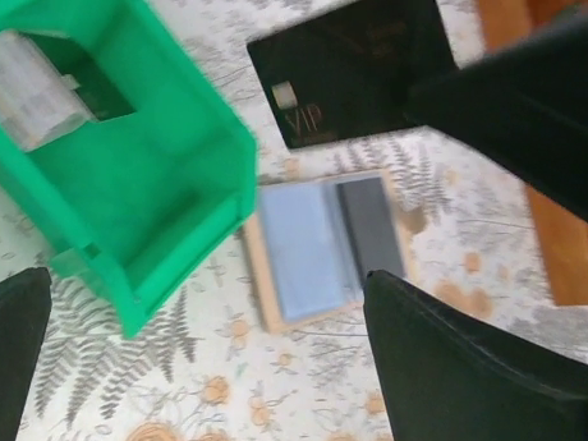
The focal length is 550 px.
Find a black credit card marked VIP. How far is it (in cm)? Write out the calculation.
Position in the image: (349, 56)
Edges: (335, 6), (386, 132)
Size in the image = √((386 − 335)² + (132 − 6)²) = 136 px
True size ≈ 5.0 cm
Depth = focal length × true size / size in the image = 550 × 5.0 / 136 = 20.2 cm
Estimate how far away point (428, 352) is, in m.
0.11
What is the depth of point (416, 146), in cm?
49.8
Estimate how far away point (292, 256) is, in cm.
40.1
